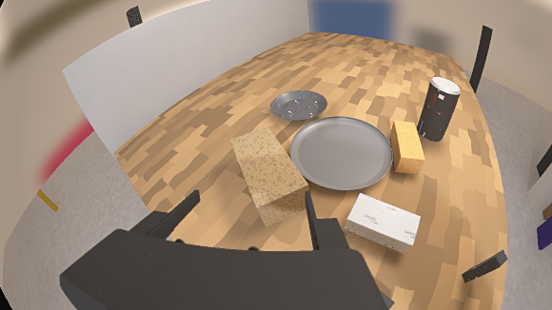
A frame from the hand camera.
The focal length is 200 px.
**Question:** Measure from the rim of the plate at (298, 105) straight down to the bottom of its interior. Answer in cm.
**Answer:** 1.5 centimeters

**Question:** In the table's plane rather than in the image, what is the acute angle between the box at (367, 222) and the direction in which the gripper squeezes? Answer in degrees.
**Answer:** 34 deg

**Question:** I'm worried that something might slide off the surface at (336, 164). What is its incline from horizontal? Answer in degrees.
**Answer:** 0 deg

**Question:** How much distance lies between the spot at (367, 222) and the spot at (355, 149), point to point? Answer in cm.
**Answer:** 15.8 centimeters

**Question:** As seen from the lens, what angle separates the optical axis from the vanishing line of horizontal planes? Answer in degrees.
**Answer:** 44 deg

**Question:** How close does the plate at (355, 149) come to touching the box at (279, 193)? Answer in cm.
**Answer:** 1.2 centimeters

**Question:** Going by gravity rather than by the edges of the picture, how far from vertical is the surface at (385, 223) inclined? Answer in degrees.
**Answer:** 90 deg

